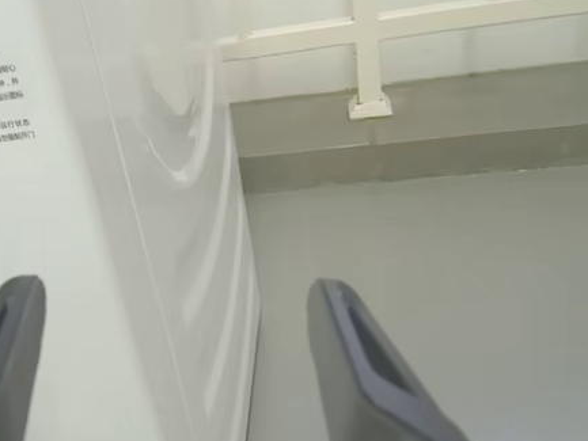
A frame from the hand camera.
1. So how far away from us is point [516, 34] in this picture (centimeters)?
132.2 cm
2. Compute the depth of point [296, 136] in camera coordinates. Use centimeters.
121.8 cm
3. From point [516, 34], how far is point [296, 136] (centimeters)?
44.6 cm
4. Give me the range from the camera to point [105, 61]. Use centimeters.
34.5 cm
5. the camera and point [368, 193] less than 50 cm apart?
No
